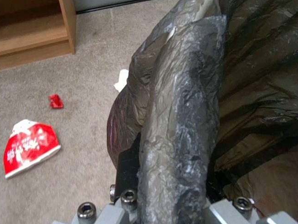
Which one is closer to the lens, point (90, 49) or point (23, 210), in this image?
Point (23, 210)
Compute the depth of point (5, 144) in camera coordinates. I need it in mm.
643 mm
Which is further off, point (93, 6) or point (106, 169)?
Point (93, 6)
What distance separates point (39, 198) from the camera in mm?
543 mm
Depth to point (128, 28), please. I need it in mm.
1042 mm
